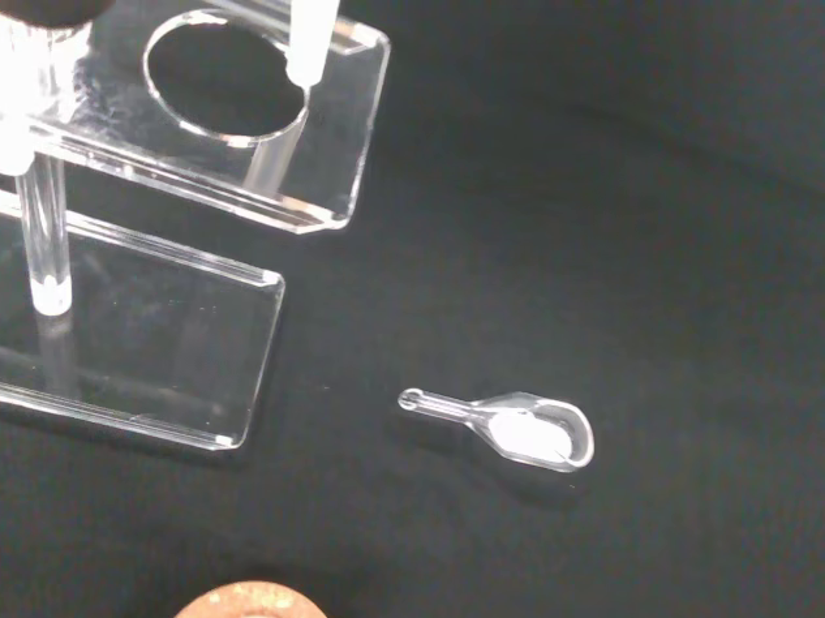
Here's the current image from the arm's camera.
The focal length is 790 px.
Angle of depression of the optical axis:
57°
